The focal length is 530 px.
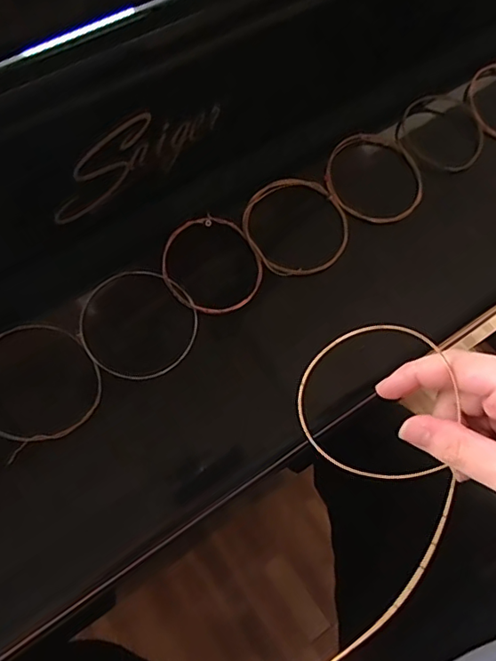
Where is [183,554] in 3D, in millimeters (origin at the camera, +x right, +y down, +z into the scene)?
(-118, 411, 967)

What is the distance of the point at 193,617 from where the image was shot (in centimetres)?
94.9

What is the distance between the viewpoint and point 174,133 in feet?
1.070

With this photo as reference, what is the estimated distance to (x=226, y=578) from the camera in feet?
3.128

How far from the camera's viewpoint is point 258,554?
3.169ft

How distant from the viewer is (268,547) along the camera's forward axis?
3.178ft

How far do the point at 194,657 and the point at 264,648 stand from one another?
0.127 meters

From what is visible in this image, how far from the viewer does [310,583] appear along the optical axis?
950mm

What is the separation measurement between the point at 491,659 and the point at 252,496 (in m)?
0.608

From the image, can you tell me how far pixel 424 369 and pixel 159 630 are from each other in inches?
35.21

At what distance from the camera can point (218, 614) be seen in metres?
0.943

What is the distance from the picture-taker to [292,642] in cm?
92.1

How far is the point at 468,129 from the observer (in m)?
0.405

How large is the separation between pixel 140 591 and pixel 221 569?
0.153m

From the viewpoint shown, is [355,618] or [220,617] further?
[220,617]

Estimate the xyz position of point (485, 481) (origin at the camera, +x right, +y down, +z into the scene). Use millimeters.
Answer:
(113, 71, 251)

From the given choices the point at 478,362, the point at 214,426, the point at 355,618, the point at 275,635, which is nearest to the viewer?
the point at 478,362

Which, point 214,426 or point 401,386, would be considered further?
point 214,426

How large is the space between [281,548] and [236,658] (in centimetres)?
19.8

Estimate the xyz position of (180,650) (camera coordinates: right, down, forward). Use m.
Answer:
(-0.121, 0.570, 0.939)

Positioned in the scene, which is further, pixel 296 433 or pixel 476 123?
pixel 296 433

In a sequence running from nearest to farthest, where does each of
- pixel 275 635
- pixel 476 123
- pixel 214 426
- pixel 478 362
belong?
1. pixel 478 362
2. pixel 476 123
3. pixel 214 426
4. pixel 275 635

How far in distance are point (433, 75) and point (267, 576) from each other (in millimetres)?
836
